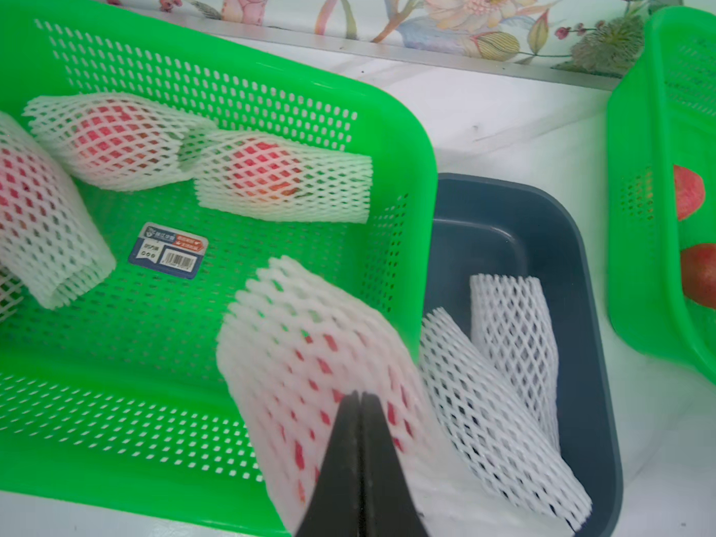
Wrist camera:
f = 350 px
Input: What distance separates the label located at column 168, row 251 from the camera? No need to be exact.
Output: 28 centimetres
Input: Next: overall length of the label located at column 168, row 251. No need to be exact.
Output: 5 centimetres
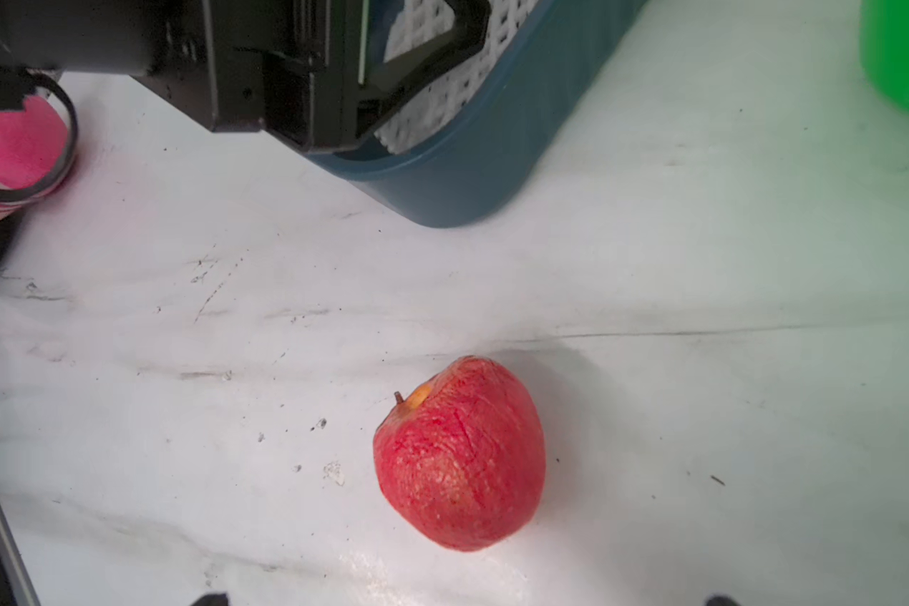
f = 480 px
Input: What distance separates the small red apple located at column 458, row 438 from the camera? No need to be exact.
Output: 14 centimetres
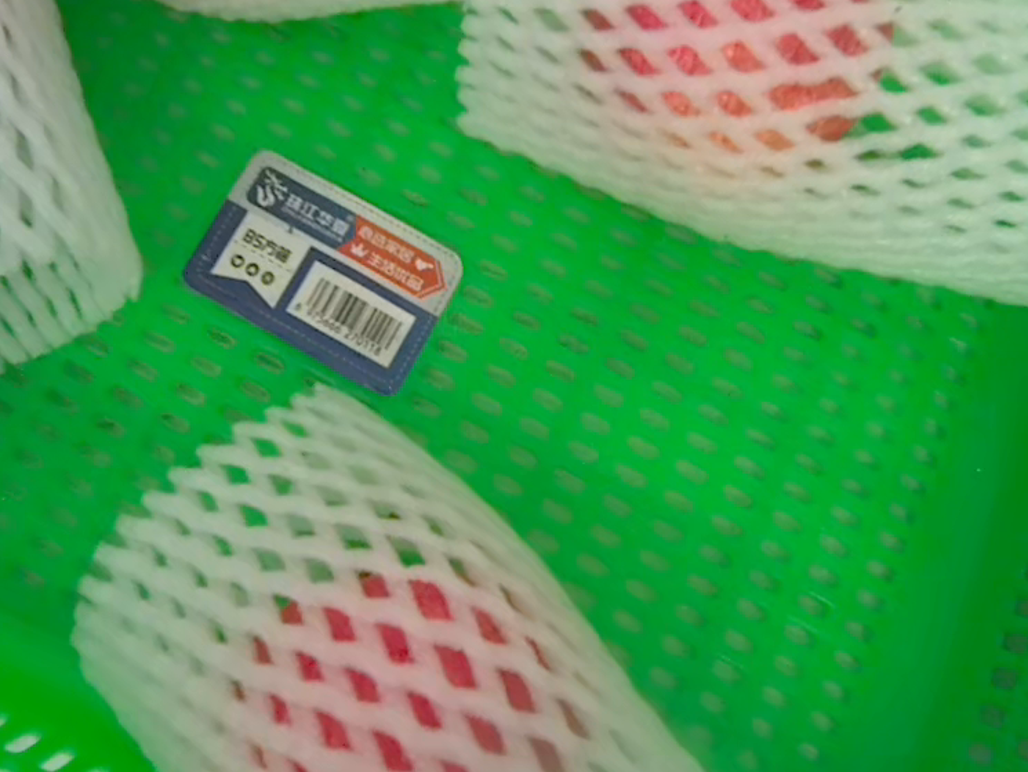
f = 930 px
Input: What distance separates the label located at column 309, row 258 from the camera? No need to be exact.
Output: 21 centimetres
